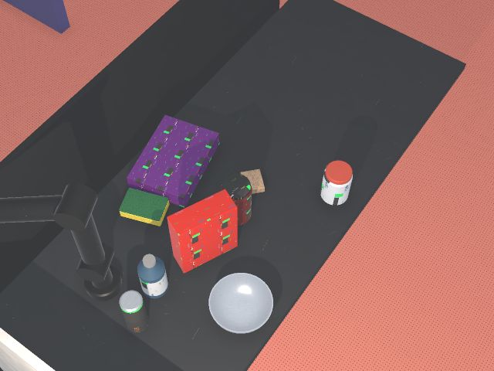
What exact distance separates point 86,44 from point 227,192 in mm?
1652

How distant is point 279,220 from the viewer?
1857 millimetres

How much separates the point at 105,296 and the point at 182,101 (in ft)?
2.58

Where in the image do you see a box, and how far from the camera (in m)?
[204,230], 1.650 m

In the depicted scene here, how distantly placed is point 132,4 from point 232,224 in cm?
181.5

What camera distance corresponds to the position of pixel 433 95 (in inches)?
82.70

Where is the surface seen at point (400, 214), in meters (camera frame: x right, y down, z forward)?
(0.571, 0.108, 2.593)

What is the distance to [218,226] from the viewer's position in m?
1.67

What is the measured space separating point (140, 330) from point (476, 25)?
222.4 centimetres

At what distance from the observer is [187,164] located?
6.206ft

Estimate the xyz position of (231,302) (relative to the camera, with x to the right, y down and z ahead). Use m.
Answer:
(-0.037, 0.290, 1.723)

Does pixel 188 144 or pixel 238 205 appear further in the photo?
pixel 188 144

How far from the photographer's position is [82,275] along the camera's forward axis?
5.344 ft

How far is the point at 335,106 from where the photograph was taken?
2.07 metres

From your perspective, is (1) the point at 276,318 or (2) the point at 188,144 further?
(2) the point at 188,144

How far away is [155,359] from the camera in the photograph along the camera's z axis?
164.7 centimetres

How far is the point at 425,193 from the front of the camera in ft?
8.68
